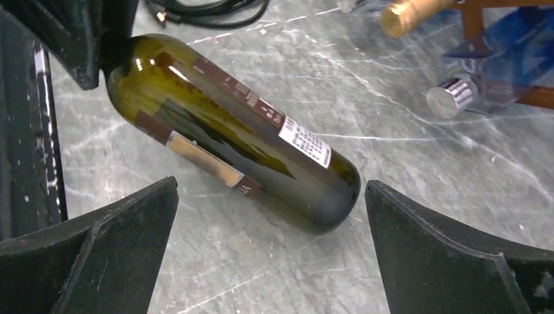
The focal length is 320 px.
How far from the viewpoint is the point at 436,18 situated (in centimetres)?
43.7

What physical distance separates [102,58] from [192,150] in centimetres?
9.3

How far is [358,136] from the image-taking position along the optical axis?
36.3cm

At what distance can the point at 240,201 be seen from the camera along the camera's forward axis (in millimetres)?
330

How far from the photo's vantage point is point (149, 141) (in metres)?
0.348

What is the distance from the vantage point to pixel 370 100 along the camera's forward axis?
38.2 cm

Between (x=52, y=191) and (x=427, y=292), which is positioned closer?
(x=427, y=292)

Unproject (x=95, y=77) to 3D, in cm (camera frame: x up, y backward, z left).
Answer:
(5.8, -23.3, 13.1)

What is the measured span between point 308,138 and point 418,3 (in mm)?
149

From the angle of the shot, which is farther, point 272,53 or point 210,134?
point 272,53

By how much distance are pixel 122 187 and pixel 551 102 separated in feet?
1.438

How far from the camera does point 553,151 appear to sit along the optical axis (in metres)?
0.372

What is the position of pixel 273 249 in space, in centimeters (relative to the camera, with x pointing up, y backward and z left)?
(-8.9, -31.5, 0.4)

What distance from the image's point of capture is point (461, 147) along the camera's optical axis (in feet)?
1.203

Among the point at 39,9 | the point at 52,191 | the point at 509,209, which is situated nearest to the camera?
the point at 39,9

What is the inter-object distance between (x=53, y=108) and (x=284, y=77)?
0.261 meters

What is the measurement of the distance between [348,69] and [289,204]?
22.5cm

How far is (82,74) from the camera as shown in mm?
230

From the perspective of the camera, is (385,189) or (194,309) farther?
(194,309)

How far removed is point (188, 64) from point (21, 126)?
0.243 meters

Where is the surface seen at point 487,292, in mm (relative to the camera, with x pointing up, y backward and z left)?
(-26, -62, -41)

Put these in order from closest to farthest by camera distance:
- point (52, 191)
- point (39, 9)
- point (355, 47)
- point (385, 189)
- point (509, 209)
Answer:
point (385, 189), point (39, 9), point (52, 191), point (509, 209), point (355, 47)

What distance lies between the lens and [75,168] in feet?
1.091
